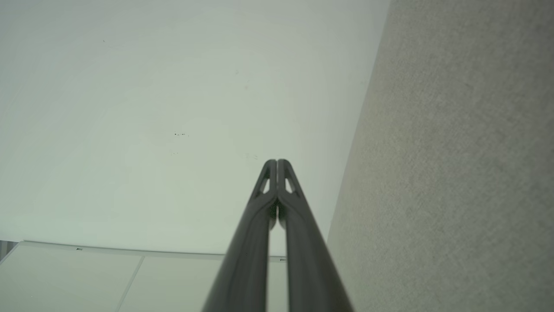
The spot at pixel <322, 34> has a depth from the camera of 20 inches.
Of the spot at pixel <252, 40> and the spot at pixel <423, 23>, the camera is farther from the spot at pixel <252, 40>.
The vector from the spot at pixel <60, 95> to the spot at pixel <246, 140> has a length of 21 inches.
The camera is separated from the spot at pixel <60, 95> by 23 inches.
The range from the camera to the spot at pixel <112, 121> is 25 inches.
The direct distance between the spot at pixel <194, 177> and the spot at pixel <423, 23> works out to 29 inches.
